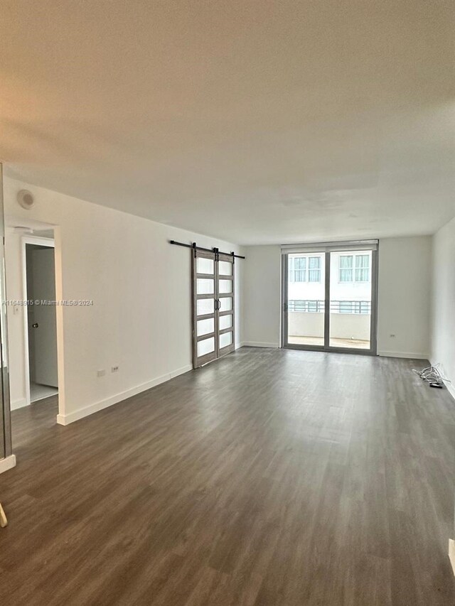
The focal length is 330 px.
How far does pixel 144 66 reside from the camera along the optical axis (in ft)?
4.93

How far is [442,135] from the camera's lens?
86.1 inches

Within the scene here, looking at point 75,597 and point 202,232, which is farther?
point 202,232

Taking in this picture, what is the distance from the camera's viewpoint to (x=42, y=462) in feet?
9.51

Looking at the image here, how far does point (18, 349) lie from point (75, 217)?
193 cm

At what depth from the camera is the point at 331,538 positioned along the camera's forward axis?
2.01m

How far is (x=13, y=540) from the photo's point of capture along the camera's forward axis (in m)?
2.01

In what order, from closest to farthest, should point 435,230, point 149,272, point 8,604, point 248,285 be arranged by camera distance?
point 8,604
point 149,272
point 435,230
point 248,285

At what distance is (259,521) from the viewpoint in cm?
217

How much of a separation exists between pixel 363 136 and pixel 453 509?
2.64 m

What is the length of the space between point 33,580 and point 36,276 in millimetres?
4283

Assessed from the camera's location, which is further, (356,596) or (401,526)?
(401,526)

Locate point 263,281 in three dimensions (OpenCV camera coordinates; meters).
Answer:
(0.93, -0.55, 8.41)

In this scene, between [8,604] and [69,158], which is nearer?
[8,604]

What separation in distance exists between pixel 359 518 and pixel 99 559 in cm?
165

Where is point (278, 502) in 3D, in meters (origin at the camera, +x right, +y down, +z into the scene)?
(0.37, 1.45, 2.36)

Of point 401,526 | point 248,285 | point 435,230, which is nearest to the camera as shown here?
point 401,526

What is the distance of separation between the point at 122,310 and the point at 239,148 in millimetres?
2900

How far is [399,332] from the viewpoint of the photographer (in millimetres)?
7121

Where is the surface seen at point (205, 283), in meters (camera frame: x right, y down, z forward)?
(-0.46, -0.41, 6.64)

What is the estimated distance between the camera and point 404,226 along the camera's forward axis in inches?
221

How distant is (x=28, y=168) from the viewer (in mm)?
2850

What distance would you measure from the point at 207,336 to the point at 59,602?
17.2 ft
